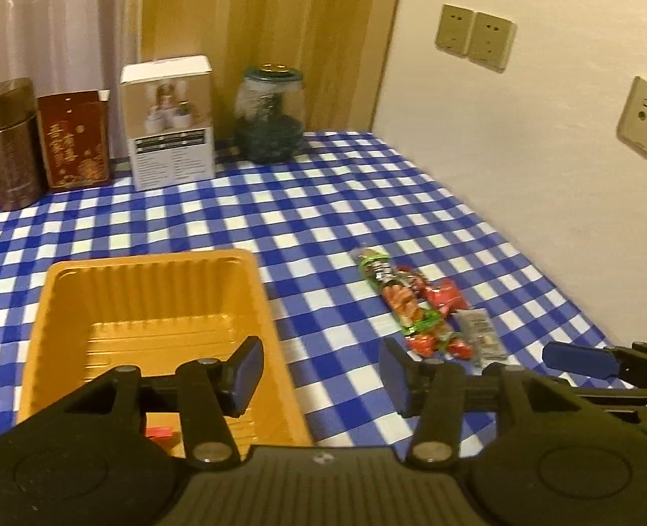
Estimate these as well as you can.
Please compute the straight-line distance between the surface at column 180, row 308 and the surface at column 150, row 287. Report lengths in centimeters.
distance from the surface at column 180, row 308 to the surface at column 150, row 287 is roughly 3.8cm

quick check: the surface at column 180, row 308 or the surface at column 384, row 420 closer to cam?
Between the surface at column 180, row 308 and the surface at column 384, row 420, the one that comes first in depth is the surface at column 384, row 420.

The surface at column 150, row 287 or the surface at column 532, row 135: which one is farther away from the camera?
Of the surface at column 150, row 287 and the surface at column 532, row 135, the camera is farther from the surface at column 532, row 135.

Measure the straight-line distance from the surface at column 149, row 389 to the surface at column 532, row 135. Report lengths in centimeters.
The surface at column 532, row 135 lies at a distance from the surface at column 149, row 389 of about 57.4cm.

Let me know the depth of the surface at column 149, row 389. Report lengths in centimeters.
Along the camera's viewing axis, the surface at column 149, row 389 is 8.7cm out.

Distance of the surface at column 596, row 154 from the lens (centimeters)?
The depth of the surface at column 596, row 154 is 39.0cm.

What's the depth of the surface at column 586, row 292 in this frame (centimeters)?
The picture puts the surface at column 586, row 292 at a depth of 44.4cm.

